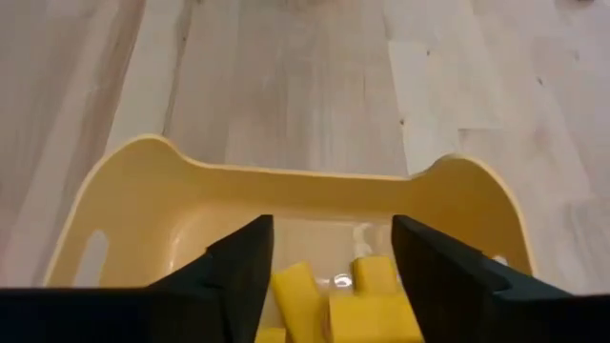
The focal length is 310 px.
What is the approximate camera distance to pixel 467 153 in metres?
0.239

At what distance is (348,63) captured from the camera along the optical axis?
273 millimetres

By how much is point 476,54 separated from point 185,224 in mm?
288

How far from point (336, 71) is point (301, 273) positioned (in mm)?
174

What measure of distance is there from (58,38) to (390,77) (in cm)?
30.1

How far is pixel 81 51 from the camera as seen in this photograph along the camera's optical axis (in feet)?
0.888

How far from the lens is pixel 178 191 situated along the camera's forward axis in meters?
0.187

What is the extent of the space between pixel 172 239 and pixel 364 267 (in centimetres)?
12.4

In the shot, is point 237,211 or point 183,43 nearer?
point 237,211

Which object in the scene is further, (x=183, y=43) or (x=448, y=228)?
(x=183, y=43)

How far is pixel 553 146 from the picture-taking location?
0.244 meters

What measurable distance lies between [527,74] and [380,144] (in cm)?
15.9

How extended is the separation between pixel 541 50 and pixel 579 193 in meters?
0.145

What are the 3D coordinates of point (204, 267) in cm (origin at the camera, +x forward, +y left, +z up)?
(6.5, 2.2, -2.0)

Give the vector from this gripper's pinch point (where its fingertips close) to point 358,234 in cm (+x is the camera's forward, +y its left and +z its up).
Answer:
(9.7, -2.5, -2.3)

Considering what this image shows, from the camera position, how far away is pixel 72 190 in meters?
0.219

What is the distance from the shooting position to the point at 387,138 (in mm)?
243

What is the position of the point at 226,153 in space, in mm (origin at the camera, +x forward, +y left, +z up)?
(233, 61, 14)

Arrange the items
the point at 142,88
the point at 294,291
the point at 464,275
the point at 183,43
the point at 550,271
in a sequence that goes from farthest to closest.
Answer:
the point at 183,43
the point at 142,88
the point at 550,271
the point at 294,291
the point at 464,275

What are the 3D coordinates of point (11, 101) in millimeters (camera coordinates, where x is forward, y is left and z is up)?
(248, 239, 58)

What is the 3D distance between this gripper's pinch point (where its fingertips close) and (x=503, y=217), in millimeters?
88

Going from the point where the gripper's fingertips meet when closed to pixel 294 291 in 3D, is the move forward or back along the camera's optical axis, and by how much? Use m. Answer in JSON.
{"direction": "forward", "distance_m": 0.070}

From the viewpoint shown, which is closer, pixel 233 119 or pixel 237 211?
pixel 237 211

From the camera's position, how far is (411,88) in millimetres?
264

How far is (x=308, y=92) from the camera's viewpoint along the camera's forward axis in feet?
0.849

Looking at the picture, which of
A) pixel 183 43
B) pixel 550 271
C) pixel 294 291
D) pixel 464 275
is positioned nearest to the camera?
pixel 464 275

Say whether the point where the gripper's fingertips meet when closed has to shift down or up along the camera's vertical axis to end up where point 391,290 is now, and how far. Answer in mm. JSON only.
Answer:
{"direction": "down", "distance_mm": 50}
